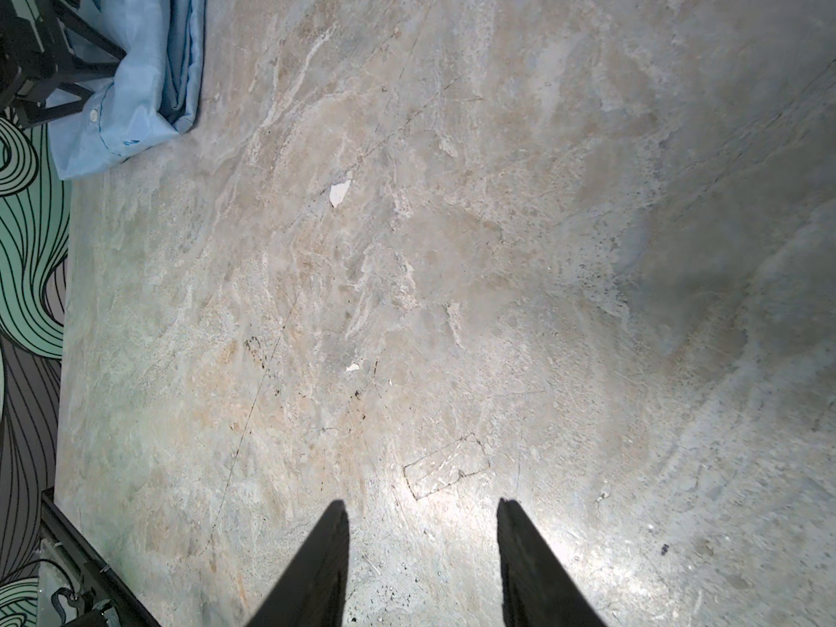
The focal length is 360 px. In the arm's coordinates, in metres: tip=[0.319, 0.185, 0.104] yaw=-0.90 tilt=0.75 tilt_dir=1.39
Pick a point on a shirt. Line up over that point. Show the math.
Shirt: at (139, 111)
Going straight down, the gripper lands at: (520, 436)
Offset right in the picture ≈ -0.340 m
Offset up in the picture ≈ 0.248 m
Picture right, in the arm's axes = (cos(yaw), sin(yaw)) = (cos(-0.90), sin(-0.90)) = (0.622, -0.783)
Picture up, in the arm's axes = (-sin(yaw), cos(yaw)) = (0.783, 0.622)
Move = offset right * picture right + offset up * picture up = -0.340 * (0.622, -0.783) + 0.248 * (0.783, 0.622) = (-0.017, 0.420) m
Goal = tip + move = (0.319, 0.185) + (-0.017, 0.420) = (0.302, 0.605) m
Length of the move = sqrt((-0.017)^2 + 0.420^2) = 0.420 m
Already lined up (within 0.02 m)? 0.420 >= 0.02, so no
